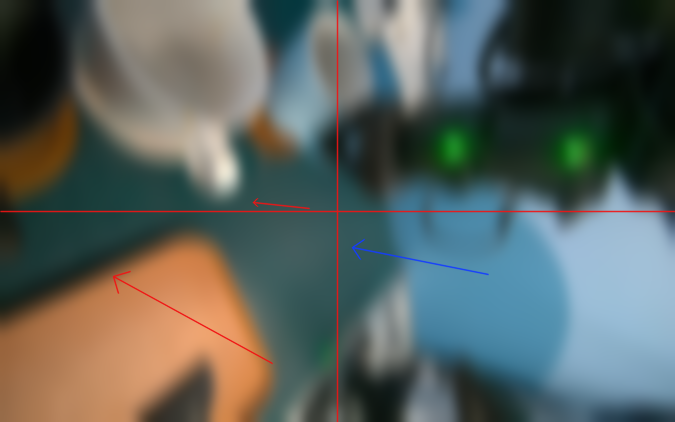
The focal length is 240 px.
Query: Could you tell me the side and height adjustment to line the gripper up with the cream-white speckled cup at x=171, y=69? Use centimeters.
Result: left by 13.3 centimetres and up by 11.2 centimetres
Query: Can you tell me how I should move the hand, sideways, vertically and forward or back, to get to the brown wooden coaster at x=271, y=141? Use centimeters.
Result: left by 6.9 centimetres, up by 5.1 centimetres and forward by 23.5 centimetres
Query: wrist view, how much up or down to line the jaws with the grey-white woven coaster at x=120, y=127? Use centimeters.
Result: up by 7.3 centimetres
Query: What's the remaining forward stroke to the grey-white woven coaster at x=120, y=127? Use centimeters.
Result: 13.4 centimetres
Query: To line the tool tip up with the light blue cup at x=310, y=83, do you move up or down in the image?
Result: up
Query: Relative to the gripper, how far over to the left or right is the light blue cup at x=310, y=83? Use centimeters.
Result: left by 1.6 centimetres
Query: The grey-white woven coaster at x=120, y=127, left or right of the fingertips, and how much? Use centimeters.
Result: left by 15.9 centimetres
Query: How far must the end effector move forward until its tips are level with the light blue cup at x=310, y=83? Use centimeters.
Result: 17.0 centimetres
